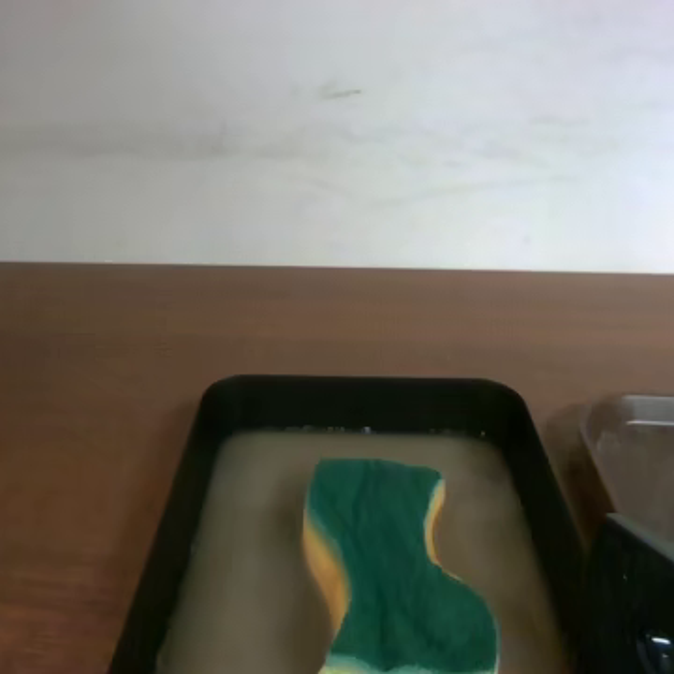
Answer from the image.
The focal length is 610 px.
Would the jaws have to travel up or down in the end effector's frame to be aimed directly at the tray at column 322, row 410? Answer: Down.
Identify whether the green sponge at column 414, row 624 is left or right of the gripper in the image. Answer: Right.
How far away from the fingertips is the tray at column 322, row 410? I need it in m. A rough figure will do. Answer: About 0.29 m.
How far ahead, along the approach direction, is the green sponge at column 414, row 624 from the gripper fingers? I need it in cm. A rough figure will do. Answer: About 9 cm.
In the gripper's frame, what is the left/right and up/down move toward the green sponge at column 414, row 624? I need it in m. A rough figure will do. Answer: Right: 0.05 m; down: 0.13 m.
